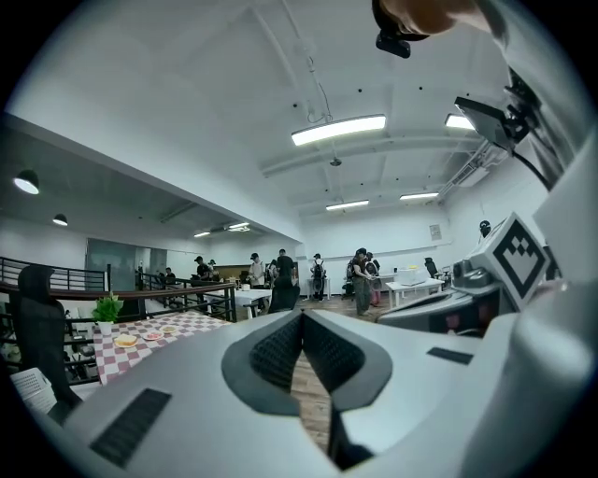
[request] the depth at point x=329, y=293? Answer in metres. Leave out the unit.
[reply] 4.78
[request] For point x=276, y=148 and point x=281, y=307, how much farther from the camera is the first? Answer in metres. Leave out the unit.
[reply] 0.76
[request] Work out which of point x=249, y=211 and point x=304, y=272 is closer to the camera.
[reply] point x=249, y=211
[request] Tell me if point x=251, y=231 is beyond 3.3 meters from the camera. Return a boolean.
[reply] True
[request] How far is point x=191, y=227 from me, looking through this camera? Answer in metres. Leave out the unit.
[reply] 5.27
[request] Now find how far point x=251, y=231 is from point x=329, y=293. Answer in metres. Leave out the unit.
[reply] 4.07
